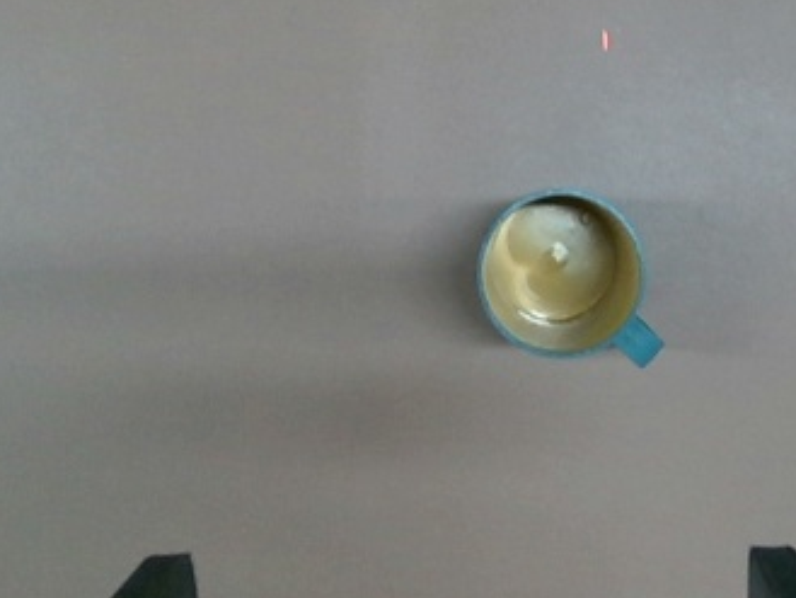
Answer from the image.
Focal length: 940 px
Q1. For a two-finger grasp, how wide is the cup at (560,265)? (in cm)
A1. 9.3 cm

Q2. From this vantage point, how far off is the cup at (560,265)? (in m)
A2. 0.547 m

